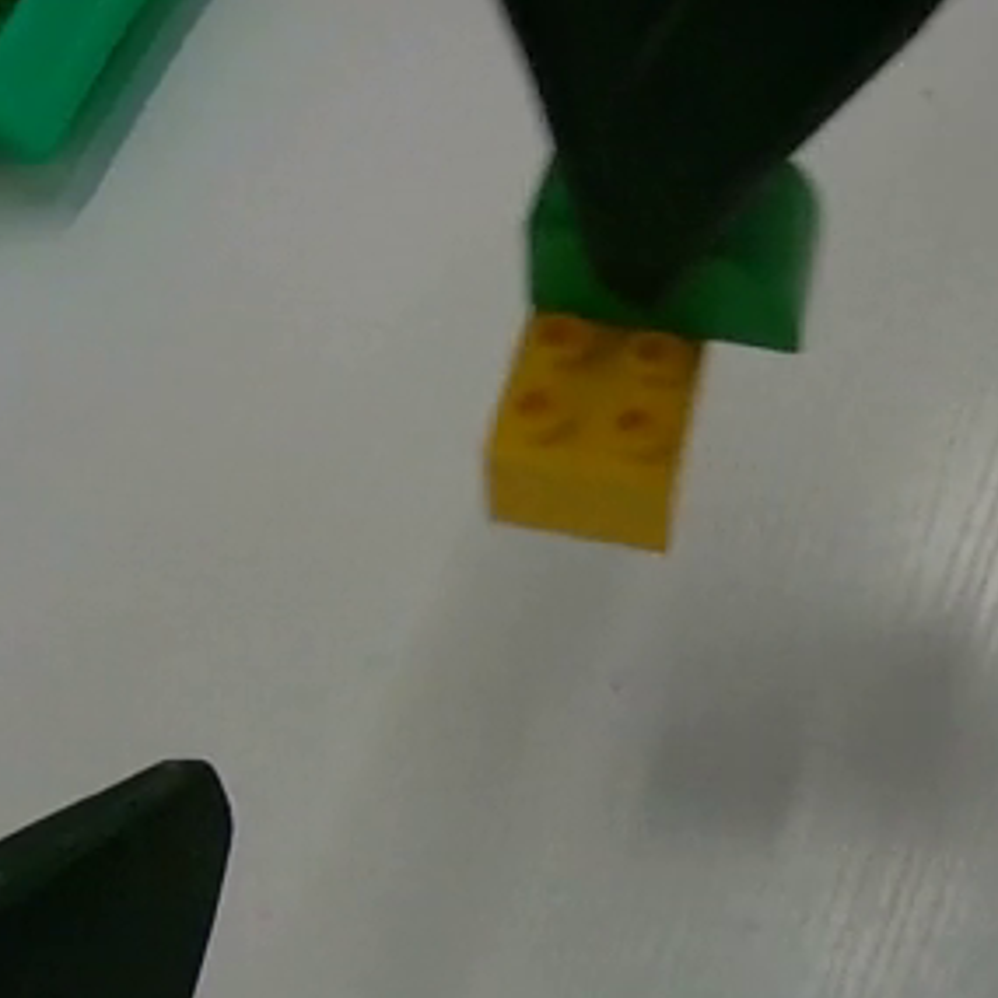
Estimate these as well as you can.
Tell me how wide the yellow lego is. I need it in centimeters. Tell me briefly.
Looks like 2.9 cm.
